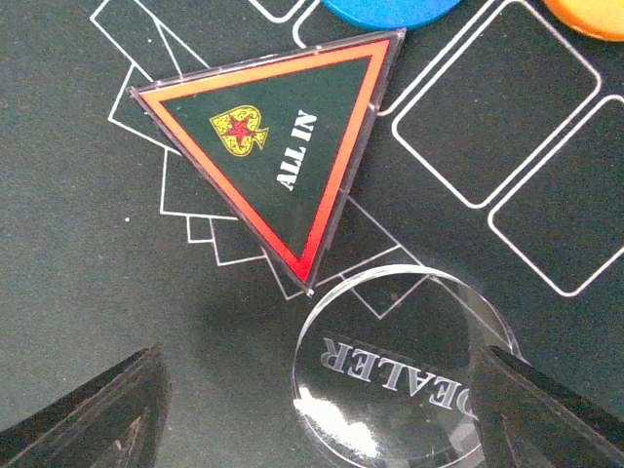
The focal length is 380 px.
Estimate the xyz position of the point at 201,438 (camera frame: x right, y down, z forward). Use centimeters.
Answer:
(-3.2, 6.1, 11.4)

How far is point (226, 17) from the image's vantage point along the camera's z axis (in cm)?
9.8

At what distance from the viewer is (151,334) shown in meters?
0.111

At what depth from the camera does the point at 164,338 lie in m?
0.111

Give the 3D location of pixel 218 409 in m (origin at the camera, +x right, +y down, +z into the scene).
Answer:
(-0.026, 0.052, 0.112)

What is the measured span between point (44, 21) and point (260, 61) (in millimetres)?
62

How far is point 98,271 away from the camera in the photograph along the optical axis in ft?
0.357

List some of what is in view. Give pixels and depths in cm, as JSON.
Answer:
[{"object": "matt mat", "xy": [79, 292], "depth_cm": 11.0}, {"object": "dealer button", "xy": [395, 375], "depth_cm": 10.8}]

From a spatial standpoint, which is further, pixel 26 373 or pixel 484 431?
pixel 26 373

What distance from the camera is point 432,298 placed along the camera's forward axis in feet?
0.345

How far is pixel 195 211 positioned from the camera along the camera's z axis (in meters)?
0.105

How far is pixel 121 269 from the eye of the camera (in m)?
0.109

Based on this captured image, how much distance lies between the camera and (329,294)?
0.347 feet

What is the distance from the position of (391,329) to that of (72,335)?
93 millimetres

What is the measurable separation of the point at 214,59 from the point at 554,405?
0.348 feet

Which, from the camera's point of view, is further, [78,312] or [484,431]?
[78,312]

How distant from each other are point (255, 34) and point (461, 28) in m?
0.053
